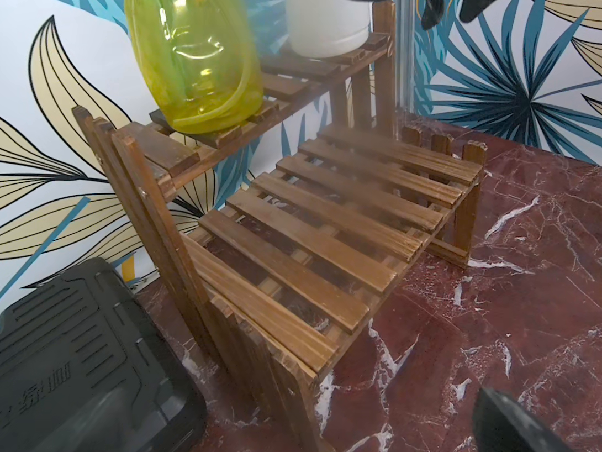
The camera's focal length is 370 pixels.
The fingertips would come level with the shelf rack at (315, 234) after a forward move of 245 mm.
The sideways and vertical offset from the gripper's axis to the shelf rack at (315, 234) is 15 mm to the right and 106 mm down.
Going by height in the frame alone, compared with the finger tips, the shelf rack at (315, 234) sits higher.
